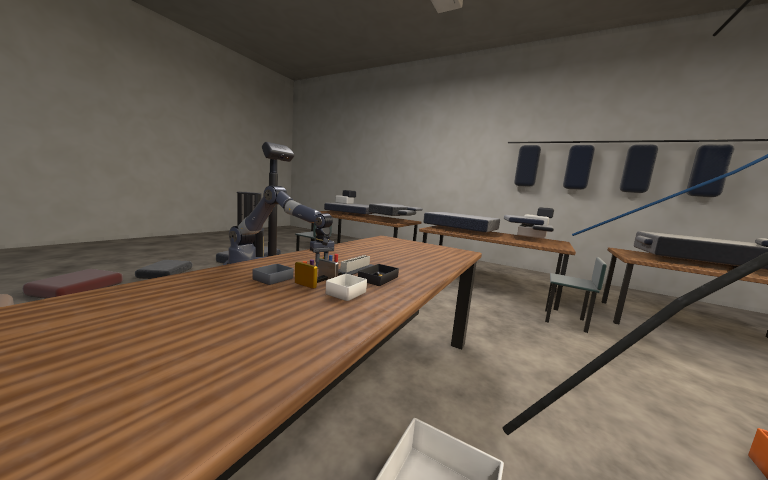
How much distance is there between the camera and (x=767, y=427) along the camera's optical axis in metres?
1.802

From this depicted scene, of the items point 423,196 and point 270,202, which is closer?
point 270,202

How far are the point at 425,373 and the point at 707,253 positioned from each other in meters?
3.285

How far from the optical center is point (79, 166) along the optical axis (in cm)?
465.3

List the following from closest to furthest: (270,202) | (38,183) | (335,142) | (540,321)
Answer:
(270,202), (540,321), (38,183), (335,142)

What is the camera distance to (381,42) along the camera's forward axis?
18.297ft

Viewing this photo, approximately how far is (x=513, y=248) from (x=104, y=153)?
7.724 metres

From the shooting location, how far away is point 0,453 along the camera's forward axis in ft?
1.400

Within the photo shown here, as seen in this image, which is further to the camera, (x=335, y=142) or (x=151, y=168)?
(x=335, y=142)

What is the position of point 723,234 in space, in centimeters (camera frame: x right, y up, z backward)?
(509.0, 8.2, -419.3)

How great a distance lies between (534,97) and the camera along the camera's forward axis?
17.024 ft

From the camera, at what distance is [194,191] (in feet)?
20.441

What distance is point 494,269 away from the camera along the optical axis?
5331 millimetres

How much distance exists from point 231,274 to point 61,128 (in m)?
5.710

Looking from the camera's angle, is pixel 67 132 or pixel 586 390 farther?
pixel 67 132

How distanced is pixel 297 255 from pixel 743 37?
6625 mm

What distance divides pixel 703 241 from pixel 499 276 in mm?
2436

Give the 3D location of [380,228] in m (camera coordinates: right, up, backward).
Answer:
(-0.089, 0.294, -7.141)

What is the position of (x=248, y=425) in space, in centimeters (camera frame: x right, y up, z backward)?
(-24.8, -34.0, -51.2)

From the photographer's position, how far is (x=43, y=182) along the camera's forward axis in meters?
4.348

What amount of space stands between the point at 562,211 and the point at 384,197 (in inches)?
149.34

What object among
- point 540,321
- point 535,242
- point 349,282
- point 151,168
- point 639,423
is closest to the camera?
point 349,282

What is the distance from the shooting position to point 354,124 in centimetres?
718.7
